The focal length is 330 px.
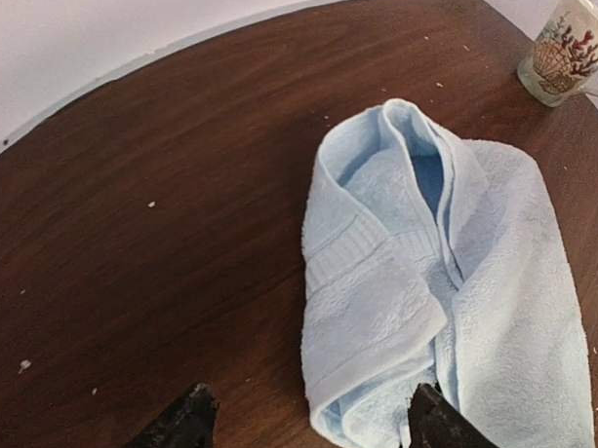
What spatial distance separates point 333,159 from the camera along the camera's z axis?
185 millimetres

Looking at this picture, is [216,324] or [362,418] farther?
[216,324]

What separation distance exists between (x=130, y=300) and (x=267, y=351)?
8.7 centimetres

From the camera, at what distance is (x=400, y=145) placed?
0.162 metres

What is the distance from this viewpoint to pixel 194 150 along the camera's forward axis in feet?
0.718

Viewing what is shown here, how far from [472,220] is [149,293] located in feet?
0.695

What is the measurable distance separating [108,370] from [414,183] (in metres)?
0.200

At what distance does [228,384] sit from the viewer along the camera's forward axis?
16.3 centimetres

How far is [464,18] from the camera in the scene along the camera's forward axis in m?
0.369

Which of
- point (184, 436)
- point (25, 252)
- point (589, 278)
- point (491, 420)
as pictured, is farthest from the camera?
point (589, 278)

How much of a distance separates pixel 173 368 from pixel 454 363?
0.156m

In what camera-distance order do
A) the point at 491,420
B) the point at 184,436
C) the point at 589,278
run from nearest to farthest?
the point at 184,436 → the point at 491,420 → the point at 589,278

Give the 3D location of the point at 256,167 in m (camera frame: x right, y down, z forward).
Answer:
(-0.029, -0.039, 0.219)

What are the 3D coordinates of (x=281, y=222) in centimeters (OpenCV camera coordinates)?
(-1.1, -0.1, 20.6)

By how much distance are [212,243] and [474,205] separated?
0.583 feet

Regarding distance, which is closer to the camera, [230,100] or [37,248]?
[37,248]

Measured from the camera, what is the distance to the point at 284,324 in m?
0.181

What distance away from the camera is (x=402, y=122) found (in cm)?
17.1

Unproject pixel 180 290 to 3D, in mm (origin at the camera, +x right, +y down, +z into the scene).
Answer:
(-69, 39, 180)

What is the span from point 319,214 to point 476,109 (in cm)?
22.2

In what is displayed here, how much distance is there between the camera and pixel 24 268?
16.8cm

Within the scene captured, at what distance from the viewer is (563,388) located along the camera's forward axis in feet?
0.551
